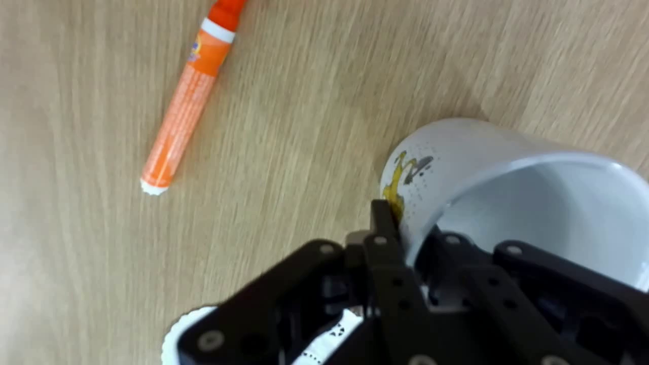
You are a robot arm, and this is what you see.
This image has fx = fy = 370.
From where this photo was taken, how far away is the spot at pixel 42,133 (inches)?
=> 8.5 in
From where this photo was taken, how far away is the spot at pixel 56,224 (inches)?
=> 9.3 in
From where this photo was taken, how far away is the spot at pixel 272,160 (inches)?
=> 8.5 in
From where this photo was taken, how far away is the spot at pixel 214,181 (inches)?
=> 8.7 in
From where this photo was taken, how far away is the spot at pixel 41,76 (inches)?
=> 8.0 in
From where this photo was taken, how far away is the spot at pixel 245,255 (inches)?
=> 9.4 in
